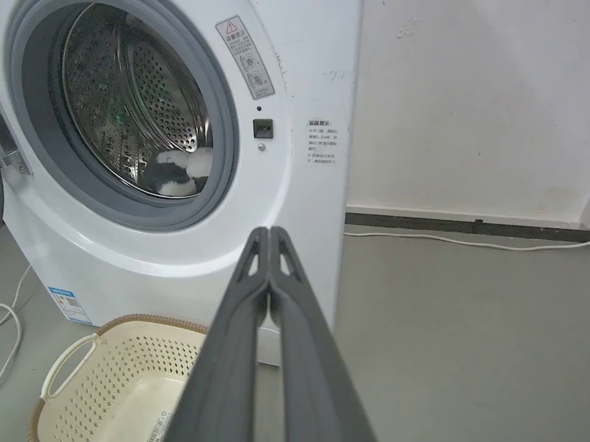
What depth does the camera see the spot at pixel (397, 213) at? No need to be exact. Tell me briefly.
37 inches, roughly.
Along the viewing direction, how far away is the spot at pixel (96, 205)? No need to be exact. Tell me briefly.
Around 18 inches.
Looking at this photo, is the spot at pixel (260, 172) farther from the camera than the spot at pixel (52, 234)?
No.
How much more remote from the camera is the spot at pixel (63, 129) than the spot at pixel (42, 30)? No need to be exact. Tell me briefly.
By about 5 inches.
Now find how far the spot at pixel (397, 213) is from the spot at pixel (142, 147). No need to be exact. Tell me briefly.
~29 inches
What distance separates the spot at pixel (142, 147) from the camera? No need to be exact. Tell me briefly.
24 inches, roughly.
How far is the spot at pixel (96, 205) to the spot at pixel (260, 172)? No need to be exact. Tell me briefly.
About 12 inches apart.
